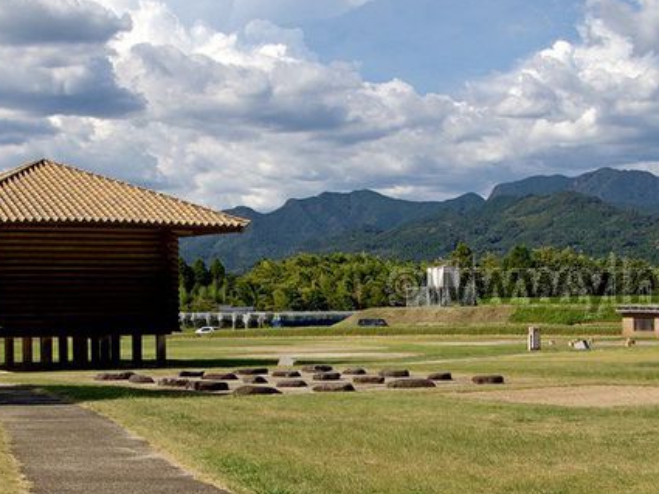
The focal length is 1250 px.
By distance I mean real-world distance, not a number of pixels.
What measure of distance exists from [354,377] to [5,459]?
14.8 m

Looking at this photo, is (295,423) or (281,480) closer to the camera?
(281,480)

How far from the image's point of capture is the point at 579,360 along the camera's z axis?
121 ft

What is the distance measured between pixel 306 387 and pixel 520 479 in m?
13.8

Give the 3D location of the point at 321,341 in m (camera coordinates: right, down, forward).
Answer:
(-0.37, 4.27, 56.44)

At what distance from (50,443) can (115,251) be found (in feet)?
61.7

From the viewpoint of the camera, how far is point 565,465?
46.2 ft

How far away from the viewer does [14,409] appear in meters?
21.1

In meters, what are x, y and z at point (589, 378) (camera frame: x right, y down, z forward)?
(5.98, 3.05, 29.28)

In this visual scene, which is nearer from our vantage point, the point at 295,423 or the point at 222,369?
the point at 295,423

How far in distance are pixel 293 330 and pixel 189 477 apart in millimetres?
59876

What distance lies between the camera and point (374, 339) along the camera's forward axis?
5706 cm

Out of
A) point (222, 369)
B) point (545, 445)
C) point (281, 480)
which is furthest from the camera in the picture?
point (222, 369)

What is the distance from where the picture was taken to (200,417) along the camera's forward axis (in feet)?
64.0

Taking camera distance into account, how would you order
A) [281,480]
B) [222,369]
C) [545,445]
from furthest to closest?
[222,369]
[545,445]
[281,480]

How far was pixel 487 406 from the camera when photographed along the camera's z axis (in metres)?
21.6

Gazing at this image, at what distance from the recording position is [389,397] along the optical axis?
2368cm

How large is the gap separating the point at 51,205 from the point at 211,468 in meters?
21.6

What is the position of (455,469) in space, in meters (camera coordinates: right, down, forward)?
(1.34, 2.41, 13.55)

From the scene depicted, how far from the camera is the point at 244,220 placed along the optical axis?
3647cm

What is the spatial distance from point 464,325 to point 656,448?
5708 centimetres

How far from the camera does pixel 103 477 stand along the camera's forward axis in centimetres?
1280

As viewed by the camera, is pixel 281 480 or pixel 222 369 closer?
pixel 281 480
